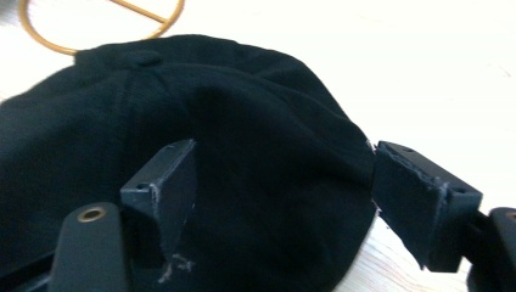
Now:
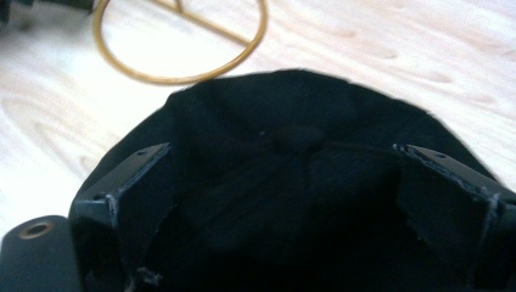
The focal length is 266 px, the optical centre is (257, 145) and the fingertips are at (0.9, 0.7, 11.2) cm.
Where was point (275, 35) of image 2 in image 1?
[191, 14]
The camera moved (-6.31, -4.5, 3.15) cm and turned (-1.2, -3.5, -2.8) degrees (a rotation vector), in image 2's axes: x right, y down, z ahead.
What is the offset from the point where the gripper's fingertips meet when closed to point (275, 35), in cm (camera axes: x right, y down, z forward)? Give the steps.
In image 1: (191, 14)
Lens distortion: small
With the camera's turn undone = (191, 14) rotated by (1.2, 3.5, 2.8) degrees = (214, 6)
Parallax in x = 214 - 275 = -61 px
Pixels from centre = 214 - 257 = -43 px
Depth = (focal length × move right - pixels from centre × move ahead) / parallax = (266 × (-6.31) - (-43) × 3.15) / (-61) = (-1678.46 - (-135.45)) / (-61) = -1543.01 / (-61) = 25.3 cm
Right of the camera = (x - centre x) × depth / focal length = (275 - 257) × 25.3 / 266 = 1.7 cm
Down from the camera = (y - centre y) × depth / focal length = (35 - 145) × 25.3 / 266 = -10.5 cm
Offset = (right, down, depth) - fingertips = (1.7, -10.5, 25.3) - (0.9, 0.7, 11.2) = (0.8, -11.2, 14.1) cm
Is that point where the fingertips would close? no
